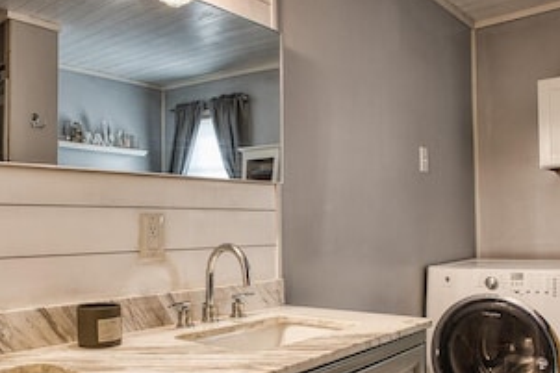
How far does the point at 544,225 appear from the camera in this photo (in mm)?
3395

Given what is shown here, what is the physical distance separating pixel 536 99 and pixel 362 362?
2.64 meters

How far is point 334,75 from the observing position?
2.36m

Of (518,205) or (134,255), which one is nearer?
(134,255)

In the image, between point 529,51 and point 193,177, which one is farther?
point 529,51

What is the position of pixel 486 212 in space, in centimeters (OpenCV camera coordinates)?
(127, 17, 360)

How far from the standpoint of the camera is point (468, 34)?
3690mm

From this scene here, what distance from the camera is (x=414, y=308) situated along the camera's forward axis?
2.81 meters

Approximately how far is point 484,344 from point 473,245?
95 centimetres

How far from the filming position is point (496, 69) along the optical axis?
12.0 ft

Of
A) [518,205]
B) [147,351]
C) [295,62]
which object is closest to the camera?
[147,351]

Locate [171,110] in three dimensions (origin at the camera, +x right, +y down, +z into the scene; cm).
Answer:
(-32, -22, 170)

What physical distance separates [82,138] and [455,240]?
2.44 metres

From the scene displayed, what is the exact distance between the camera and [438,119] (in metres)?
3.21

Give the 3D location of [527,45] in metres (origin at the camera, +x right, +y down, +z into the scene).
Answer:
(1.45, -0.81, 3.55)

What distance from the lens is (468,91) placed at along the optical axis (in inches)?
143

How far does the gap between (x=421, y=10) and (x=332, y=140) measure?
48.1 inches

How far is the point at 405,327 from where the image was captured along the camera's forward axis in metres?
1.54

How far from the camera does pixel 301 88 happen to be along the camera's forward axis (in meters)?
2.17

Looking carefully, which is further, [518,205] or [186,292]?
[518,205]

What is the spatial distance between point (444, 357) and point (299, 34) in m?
1.68

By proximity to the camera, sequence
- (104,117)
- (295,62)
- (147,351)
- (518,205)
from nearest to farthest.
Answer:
(147,351) < (104,117) < (295,62) < (518,205)

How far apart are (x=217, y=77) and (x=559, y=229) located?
241 cm
